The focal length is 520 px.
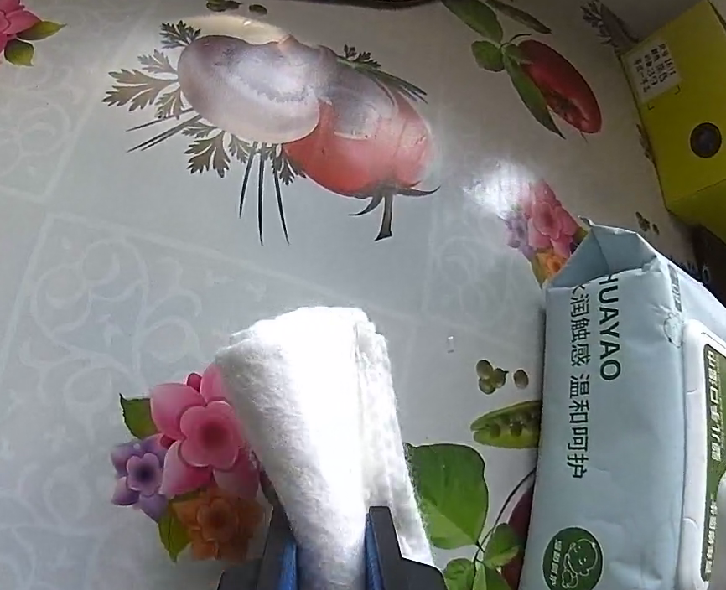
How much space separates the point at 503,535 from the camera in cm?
16.8

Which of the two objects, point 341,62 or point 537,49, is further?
point 537,49

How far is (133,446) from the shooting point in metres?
0.124

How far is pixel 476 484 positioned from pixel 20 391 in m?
0.149

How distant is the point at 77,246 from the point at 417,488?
129 mm

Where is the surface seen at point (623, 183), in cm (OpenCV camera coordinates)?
(15.5, -7.3, 27.8)

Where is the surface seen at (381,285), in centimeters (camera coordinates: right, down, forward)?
(0.6, -0.3, 17.4)

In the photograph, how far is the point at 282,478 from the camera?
99 millimetres

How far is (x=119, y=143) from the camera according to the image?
14.8cm

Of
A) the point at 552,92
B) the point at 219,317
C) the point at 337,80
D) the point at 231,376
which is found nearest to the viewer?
the point at 231,376

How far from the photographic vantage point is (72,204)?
0.136 m

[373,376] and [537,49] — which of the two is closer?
[373,376]

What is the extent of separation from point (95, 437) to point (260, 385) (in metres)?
0.057

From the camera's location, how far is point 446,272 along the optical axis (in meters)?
0.188

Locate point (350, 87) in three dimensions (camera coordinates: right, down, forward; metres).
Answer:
(-0.004, -0.085, 0.198)

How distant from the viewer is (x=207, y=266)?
14.9 centimetres

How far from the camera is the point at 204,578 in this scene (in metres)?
0.121

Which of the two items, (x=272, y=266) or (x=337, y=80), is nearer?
(x=272, y=266)

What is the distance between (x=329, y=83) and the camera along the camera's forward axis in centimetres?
19.3

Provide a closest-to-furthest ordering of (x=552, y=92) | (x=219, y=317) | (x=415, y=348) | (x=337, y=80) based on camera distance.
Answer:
(x=219, y=317), (x=415, y=348), (x=337, y=80), (x=552, y=92)

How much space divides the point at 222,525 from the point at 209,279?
0.071m

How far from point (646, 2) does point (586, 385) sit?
36.7 centimetres

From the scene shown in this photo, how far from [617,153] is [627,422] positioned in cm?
20.3
